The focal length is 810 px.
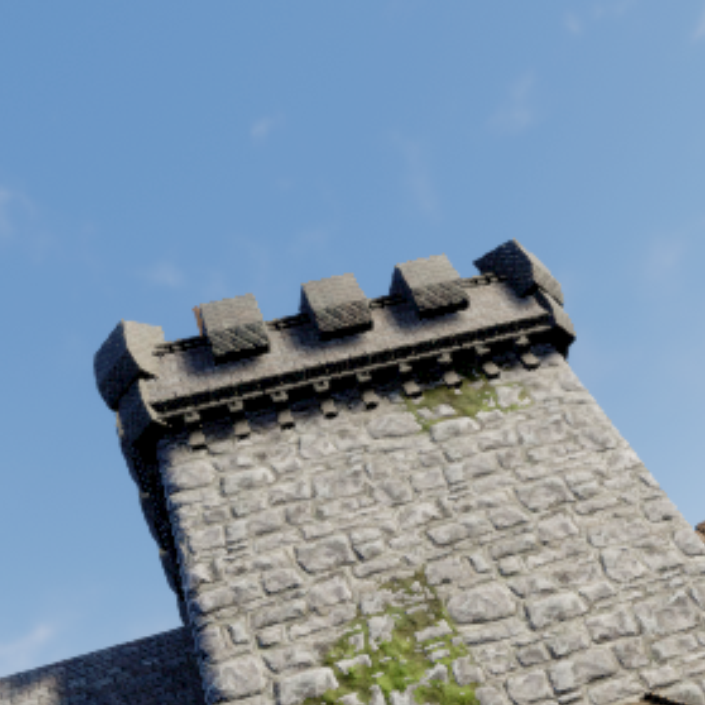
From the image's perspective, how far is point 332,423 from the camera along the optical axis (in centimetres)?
1814

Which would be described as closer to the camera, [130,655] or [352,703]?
[352,703]

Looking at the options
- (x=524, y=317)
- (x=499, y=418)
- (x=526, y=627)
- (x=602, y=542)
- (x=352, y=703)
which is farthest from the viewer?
(x=524, y=317)

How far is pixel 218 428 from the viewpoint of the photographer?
715 inches

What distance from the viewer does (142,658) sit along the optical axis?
53.9 ft

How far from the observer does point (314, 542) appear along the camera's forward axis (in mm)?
15581

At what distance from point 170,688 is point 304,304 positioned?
966cm

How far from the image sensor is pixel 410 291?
2026cm

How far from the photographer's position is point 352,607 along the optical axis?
1437cm

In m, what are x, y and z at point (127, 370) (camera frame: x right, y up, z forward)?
(-5.14, -0.52, 18.74)

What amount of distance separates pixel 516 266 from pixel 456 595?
971 cm

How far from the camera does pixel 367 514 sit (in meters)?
16.1

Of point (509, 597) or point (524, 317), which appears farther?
point (524, 317)

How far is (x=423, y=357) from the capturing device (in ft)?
62.9

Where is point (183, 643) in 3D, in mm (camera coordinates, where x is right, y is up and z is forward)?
(-3609, -6258, 16672)

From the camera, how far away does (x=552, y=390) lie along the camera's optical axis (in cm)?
1869

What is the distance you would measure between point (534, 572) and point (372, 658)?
11.6ft

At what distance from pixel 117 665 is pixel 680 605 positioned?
11.3 meters

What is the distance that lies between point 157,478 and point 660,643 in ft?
36.8

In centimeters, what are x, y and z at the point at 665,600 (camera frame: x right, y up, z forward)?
(575, -457, 1422)

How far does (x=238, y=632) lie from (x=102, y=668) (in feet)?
13.7

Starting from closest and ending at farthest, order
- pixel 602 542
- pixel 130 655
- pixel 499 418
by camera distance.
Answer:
pixel 602 542 → pixel 130 655 → pixel 499 418
